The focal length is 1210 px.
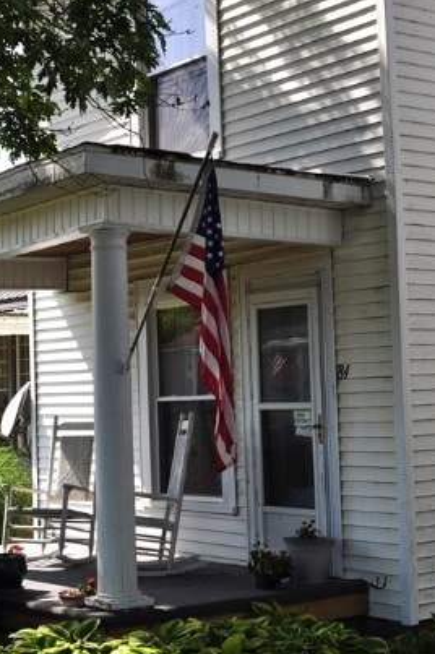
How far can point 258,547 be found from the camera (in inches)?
357

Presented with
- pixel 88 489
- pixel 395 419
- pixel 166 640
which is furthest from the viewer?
pixel 88 489

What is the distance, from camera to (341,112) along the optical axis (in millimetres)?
8781

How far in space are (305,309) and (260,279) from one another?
1.69ft

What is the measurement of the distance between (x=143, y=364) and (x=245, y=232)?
2749 millimetres

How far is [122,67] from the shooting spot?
7.52 meters

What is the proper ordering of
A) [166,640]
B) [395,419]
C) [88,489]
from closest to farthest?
[166,640], [395,419], [88,489]

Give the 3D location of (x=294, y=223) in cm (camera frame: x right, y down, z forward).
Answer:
(53, -72, 835)

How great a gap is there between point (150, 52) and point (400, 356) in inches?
103

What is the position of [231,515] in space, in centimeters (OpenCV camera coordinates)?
(11, 148, 956)

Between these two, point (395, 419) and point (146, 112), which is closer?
point (395, 419)

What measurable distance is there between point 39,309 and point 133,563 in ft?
17.2

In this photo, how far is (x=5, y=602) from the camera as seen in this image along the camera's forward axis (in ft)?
27.5

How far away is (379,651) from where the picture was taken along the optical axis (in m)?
6.88

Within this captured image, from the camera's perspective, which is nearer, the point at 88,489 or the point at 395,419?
the point at 395,419

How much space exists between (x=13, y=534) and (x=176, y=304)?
162 inches

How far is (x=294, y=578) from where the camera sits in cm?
837

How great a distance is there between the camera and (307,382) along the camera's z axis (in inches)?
354

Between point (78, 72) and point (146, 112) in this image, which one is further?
point (146, 112)

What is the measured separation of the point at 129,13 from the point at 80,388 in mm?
4806

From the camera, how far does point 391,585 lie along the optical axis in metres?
8.23

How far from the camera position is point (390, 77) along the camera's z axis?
8.36 meters

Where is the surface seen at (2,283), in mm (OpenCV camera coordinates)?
(-1997, -407, 11155)
